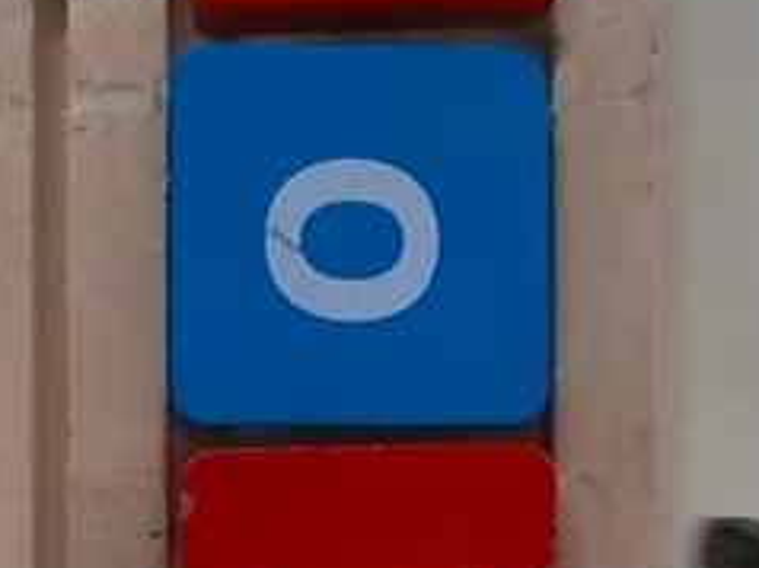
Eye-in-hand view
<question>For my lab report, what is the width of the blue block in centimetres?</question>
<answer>3.0</answer>
